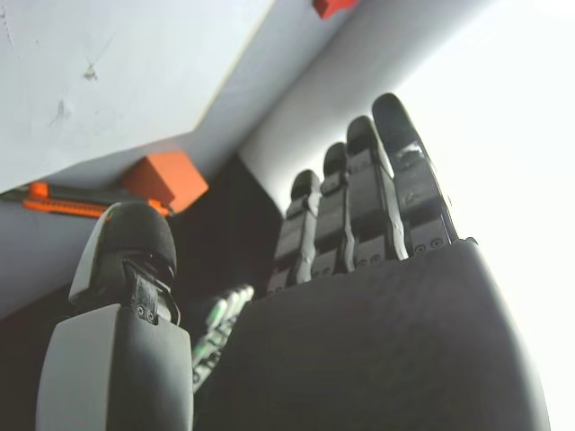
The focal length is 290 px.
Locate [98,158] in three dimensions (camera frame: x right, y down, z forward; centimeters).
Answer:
(-19.4, -6.6, 27.3)

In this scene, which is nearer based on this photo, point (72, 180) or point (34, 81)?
point (34, 81)

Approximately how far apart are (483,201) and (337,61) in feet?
0.888

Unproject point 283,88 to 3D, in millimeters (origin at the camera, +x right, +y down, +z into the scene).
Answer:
(-34, -201, 421)

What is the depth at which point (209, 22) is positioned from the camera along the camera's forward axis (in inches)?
8.17

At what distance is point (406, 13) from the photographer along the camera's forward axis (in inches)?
12.73

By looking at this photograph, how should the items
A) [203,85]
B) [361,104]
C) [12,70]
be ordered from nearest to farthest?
[12,70] → [203,85] → [361,104]

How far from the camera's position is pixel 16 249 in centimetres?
33.7

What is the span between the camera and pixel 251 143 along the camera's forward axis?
520 millimetres

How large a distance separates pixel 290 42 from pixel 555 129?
0.310 m

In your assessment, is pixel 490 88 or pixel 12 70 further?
pixel 490 88

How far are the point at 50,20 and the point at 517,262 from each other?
53.5 cm

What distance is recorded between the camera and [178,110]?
0.288 m

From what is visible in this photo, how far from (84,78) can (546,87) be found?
0.420 m

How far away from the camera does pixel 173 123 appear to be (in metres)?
0.306

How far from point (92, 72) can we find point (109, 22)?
0.037 metres

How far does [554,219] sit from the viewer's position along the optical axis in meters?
0.376

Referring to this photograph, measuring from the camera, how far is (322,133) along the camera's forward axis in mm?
445

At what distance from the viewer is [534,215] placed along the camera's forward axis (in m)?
0.385

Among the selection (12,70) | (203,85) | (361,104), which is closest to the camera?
(12,70)

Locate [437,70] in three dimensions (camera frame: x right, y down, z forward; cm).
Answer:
(15.2, -18.5, 34.3)

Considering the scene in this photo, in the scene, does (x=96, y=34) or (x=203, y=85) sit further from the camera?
(x=203, y=85)

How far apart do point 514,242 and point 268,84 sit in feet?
1.301
